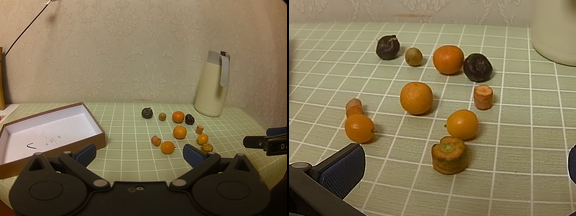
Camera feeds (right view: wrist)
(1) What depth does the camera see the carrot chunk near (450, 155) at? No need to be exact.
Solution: 12 inches
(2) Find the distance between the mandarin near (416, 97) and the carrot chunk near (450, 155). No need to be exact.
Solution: 4 inches
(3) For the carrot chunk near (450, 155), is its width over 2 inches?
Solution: no
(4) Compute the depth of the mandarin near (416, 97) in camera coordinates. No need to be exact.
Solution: 14 inches
